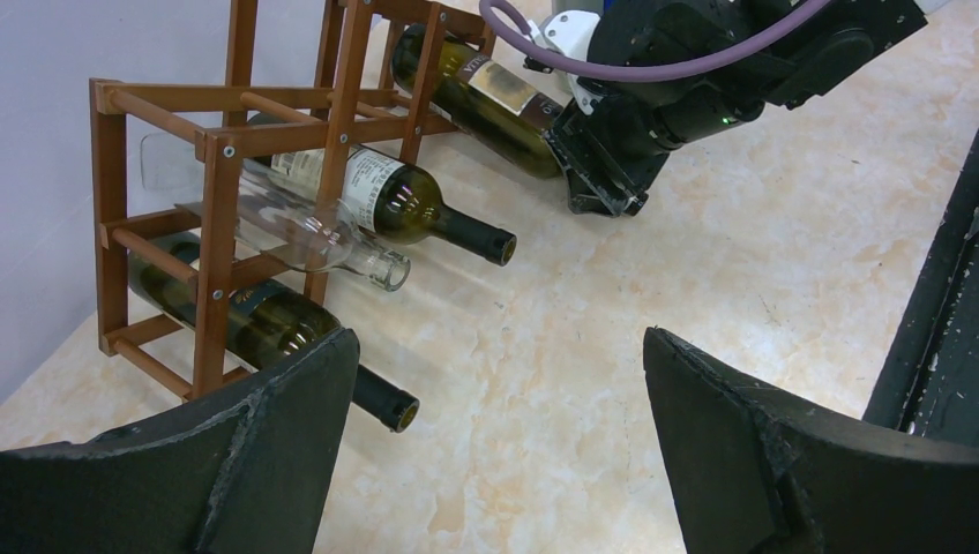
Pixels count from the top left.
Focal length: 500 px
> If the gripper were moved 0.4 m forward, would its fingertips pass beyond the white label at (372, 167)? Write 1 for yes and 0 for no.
1
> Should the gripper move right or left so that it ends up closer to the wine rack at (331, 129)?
left
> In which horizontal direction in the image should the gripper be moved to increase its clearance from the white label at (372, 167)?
right
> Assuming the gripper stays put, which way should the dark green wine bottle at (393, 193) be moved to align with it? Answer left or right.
right
